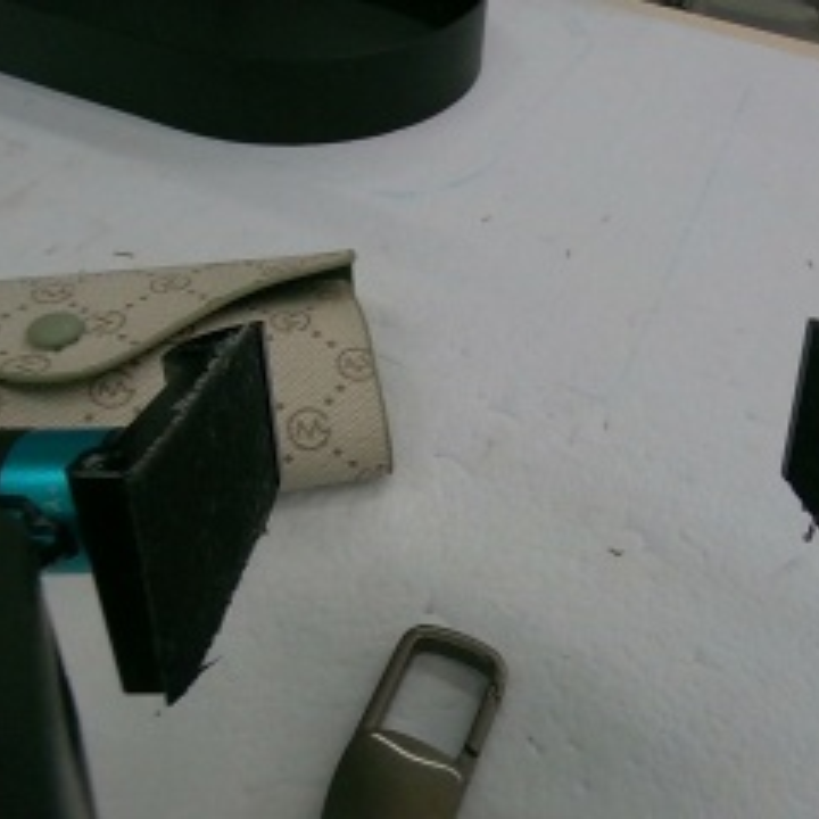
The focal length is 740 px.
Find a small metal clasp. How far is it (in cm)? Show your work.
Position in the image: (400, 779)
Opposite edges: (367, 714), (477, 760)
Span in the image = sqrt((477 - 367)^2 + (760 - 714)^2) = 119 px
Actual span: about 2.0 cm
Depth = focal length * actual span / span in the image = 740 * 2.0 / 119 = 12.4 cm
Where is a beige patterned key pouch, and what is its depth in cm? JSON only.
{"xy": [29, 353], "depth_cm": 14.0}
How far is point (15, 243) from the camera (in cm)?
20.7
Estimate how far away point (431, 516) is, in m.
0.16
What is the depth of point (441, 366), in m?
0.19
